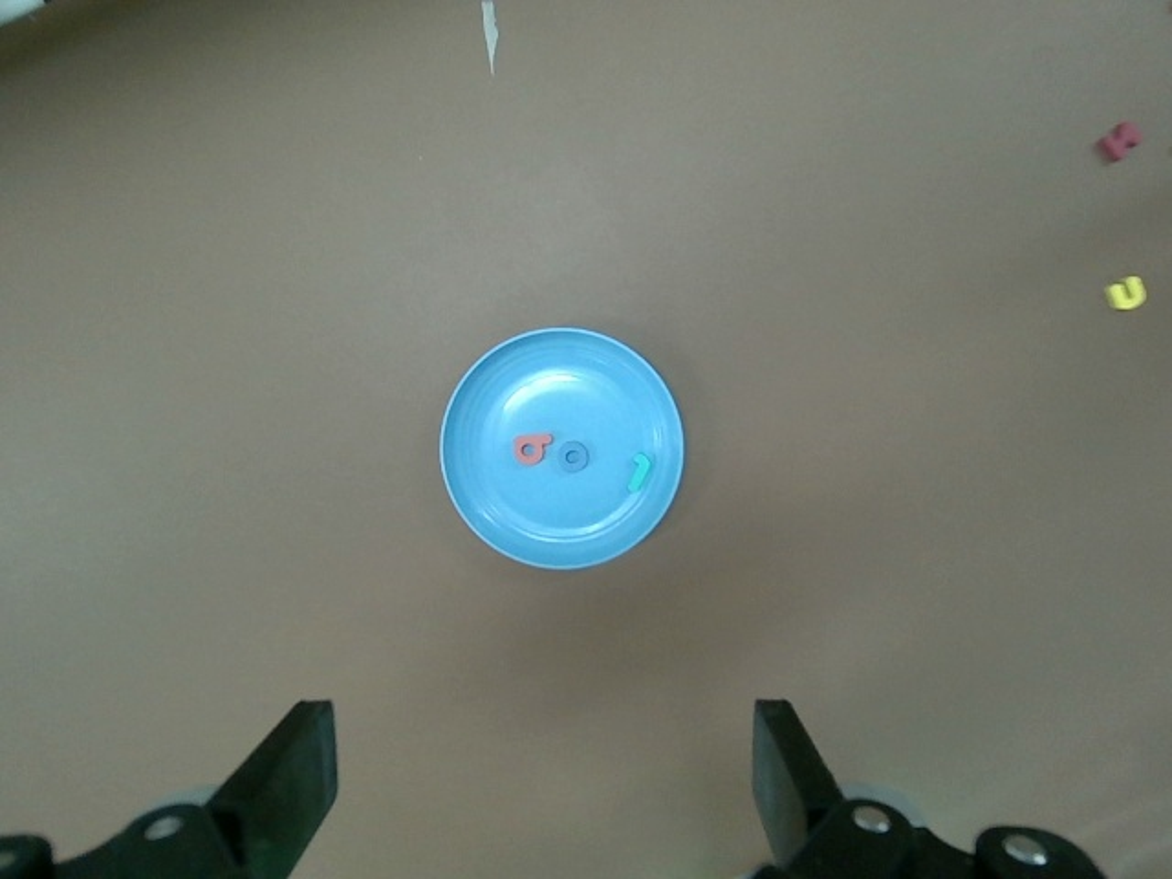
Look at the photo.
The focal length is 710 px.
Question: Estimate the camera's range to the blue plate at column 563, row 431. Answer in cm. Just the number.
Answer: 59.1

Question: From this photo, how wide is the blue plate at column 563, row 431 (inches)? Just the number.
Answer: 7.8

